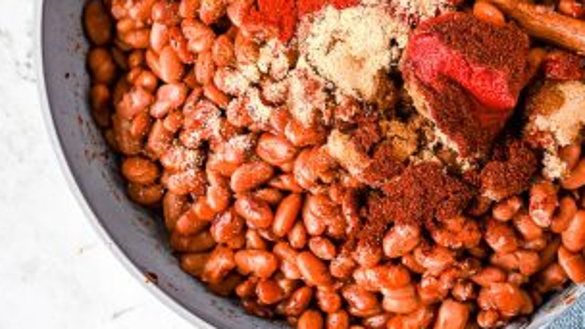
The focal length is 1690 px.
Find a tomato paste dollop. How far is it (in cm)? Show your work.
Location: (466, 75)
Opposite edges: (455, 12), (482, 154)
Size in pixels = √((482 - 455)² + (154 - 12)²) = 145 px
Real size ≈ 5.6 cm
Depth = focal length × real size / size in pixels = 1690 × 5.6 / 145 = 65.3 cm
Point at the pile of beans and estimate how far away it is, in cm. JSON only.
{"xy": [287, 164], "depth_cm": 68.0}
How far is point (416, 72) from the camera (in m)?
0.656
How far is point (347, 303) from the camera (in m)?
0.698
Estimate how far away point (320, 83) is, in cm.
66.6
